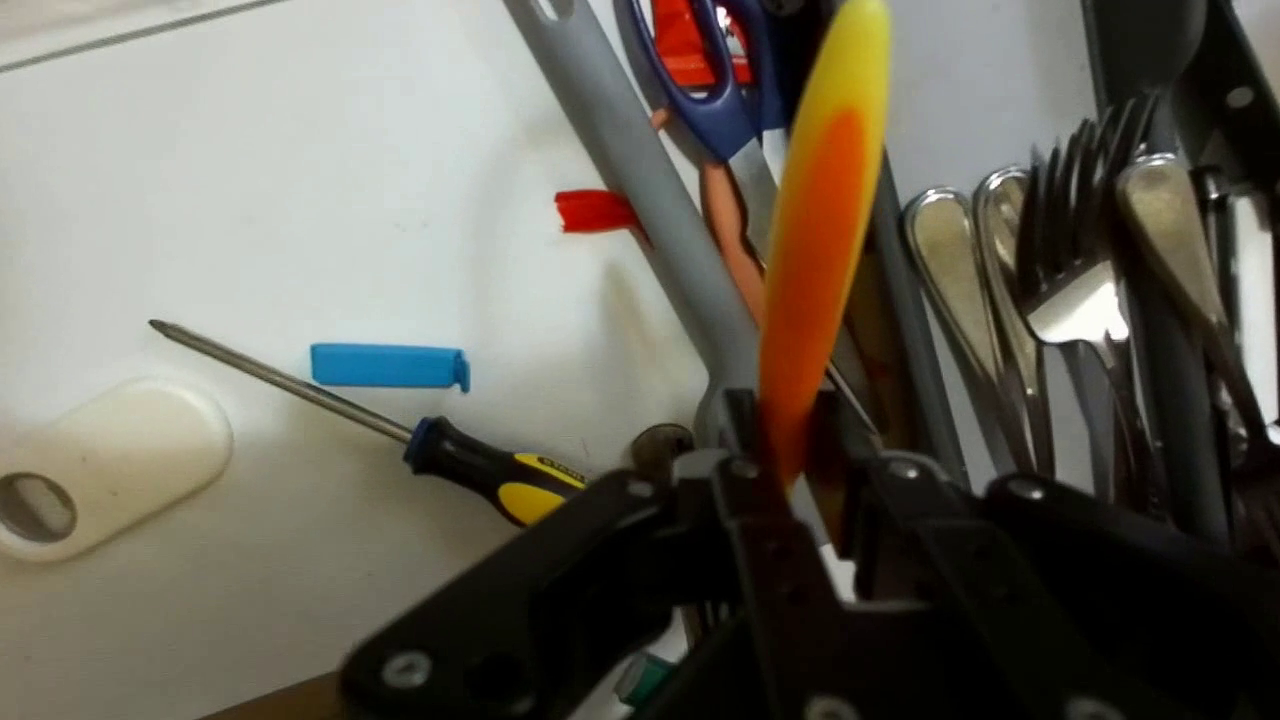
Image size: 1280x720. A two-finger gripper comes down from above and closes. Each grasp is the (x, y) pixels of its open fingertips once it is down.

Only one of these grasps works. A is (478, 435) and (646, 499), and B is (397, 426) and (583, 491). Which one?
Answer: B

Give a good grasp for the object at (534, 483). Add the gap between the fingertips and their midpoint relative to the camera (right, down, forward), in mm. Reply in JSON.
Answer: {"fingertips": [[472, 510], [510, 415]], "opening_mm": 44, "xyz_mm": [-61, 40, 293]}

